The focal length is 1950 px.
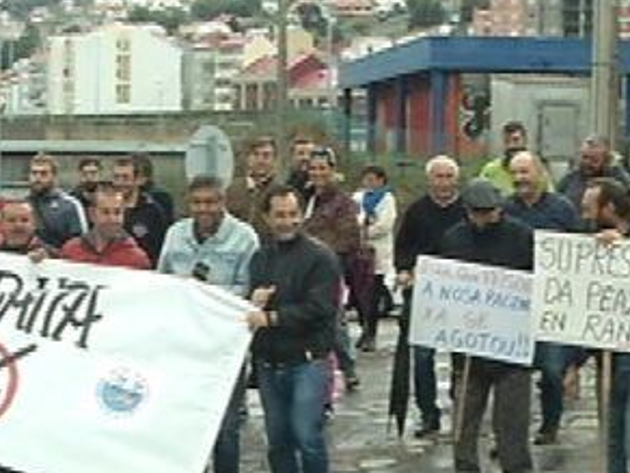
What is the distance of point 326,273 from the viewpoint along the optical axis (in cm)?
971

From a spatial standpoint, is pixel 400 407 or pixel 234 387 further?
pixel 400 407

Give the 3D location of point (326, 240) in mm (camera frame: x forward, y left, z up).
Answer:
(13501, -83, -30)

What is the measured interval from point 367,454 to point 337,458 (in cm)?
23

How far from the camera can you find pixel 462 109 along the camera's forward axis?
4934cm

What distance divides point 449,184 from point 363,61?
48.3m

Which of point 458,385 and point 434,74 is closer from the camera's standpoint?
point 458,385

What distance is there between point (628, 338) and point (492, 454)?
2.13 m

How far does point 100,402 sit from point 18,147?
186 ft

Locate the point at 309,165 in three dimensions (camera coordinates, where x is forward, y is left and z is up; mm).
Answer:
(13602, 37, 497)

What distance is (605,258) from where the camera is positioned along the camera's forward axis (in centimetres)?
968

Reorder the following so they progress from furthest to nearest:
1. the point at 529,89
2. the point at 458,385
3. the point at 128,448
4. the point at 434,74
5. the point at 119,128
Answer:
the point at 119,128
the point at 434,74
the point at 529,89
the point at 458,385
the point at 128,448

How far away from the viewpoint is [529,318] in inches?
400

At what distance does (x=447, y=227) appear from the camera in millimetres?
12062

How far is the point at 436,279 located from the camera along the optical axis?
10873 millimetres

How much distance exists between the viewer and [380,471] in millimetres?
11075

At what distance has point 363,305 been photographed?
51.4ft

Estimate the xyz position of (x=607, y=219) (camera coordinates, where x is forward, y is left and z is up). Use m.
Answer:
(9.87, -1.48, 0.09)

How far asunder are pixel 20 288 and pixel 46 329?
34 centimetres

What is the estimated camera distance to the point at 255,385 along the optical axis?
10.2m

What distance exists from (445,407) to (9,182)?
67.2 m

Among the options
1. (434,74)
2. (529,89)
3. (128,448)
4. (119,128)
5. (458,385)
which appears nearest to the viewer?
(128,448)

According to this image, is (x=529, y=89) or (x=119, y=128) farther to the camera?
(x=119, y=128)
